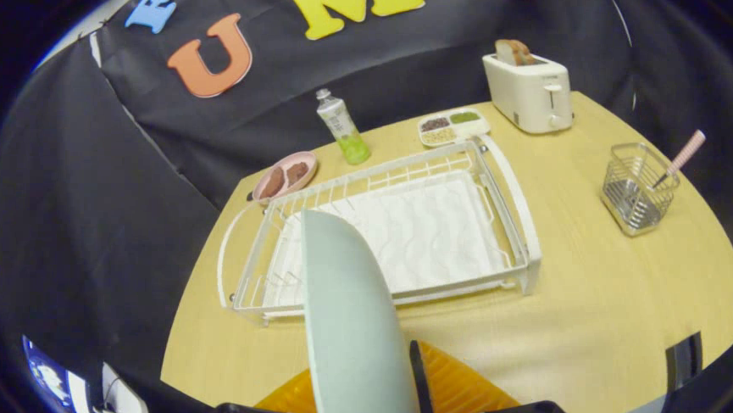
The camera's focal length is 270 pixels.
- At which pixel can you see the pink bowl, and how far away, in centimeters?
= (284,175), 72 centimetres
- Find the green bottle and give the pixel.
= (342,127)
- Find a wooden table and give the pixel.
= (602,306)
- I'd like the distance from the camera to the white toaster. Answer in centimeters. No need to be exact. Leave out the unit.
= 40
